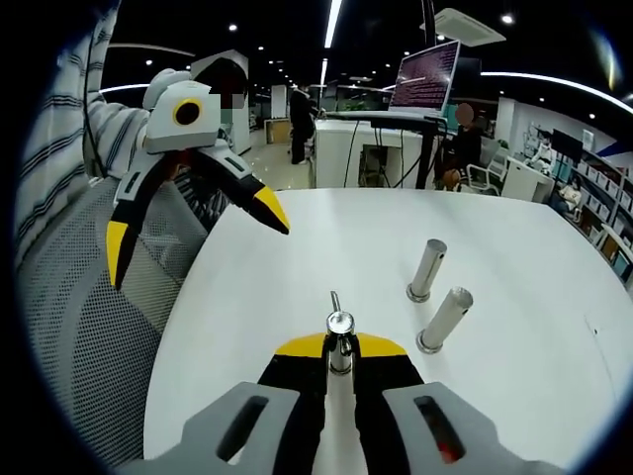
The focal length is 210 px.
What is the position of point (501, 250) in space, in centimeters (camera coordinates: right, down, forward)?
(29.2, 1.4, 26.7)

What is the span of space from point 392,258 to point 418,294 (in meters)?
0.07

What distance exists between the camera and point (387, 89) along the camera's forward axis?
4.17 metres

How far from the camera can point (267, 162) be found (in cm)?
360.5

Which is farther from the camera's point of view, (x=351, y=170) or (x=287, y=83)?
(x=287, y=83)

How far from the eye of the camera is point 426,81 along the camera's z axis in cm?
39.9

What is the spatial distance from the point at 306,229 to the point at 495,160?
11.233 ft

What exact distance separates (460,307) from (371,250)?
0.516 feet

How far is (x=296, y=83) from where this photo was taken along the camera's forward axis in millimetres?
4255

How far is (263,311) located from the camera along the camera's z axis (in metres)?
0.18

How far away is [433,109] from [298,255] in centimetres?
46.5

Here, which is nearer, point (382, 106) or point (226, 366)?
point (226, 366)

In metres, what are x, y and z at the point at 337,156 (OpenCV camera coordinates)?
(0.075, -0.810, 1.866)

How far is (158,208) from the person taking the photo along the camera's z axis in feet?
0.71

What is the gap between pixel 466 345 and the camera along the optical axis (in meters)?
0.15

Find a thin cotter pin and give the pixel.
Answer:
[335, 300]

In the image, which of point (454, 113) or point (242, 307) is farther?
point (454, 113)

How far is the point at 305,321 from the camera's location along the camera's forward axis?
0.588 feet
